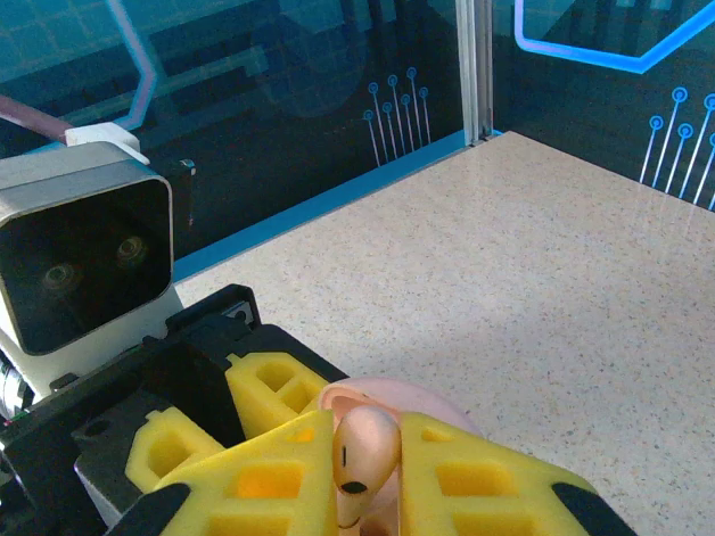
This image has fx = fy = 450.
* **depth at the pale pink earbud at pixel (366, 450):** 80 mm
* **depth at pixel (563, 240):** 550 mm
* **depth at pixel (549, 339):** 445 mm
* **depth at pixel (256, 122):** 667 mm
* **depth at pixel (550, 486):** 61 mm
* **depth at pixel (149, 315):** 154 mm
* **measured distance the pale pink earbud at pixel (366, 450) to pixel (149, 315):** 105 mm
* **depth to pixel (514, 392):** 410 mm
